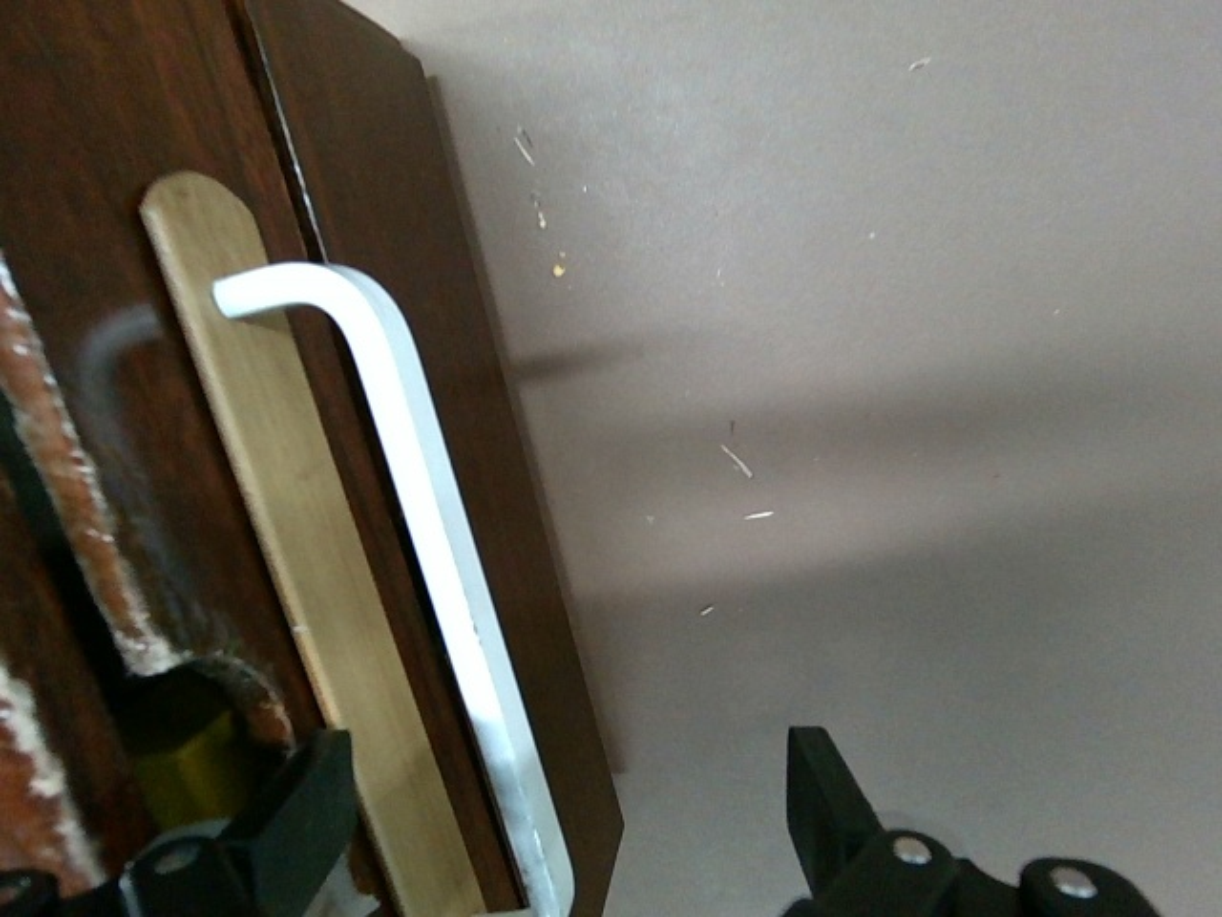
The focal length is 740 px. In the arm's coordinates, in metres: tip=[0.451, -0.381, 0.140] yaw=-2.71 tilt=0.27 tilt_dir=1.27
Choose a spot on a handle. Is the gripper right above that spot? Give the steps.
Handle: at (346, 295)
Going straight down, the gripper lands at: (655, 519)
Gap right in the image ~ -0.041 m
Gap up in the image ~ 0.098 m
Image right, in the arm's axes = (cos(yaw), sin(yaw)) = (cos(-2.71), sin(-2.71)) = (-0.908, -0.418)
Image up, in the arm's axes = (-sin(yaw), cos(yaw)) = (0.418, -0.908)
Move = gap right * image right + gap up * image up = -0.041 * (-0.908, -0.418) + 0.098 * (0.418, -0.908) = (0.078, -0.072) m
Target = tip + move = (0.451, -0.381) + (0.078, -0.072) = (0.529, -0.453) m
Length of the move = sqrt(0.078**2 + (-0.072)**2) = 0.106 m
Lined up (within 0.02 m)? 0.106 >= 0.02, so no
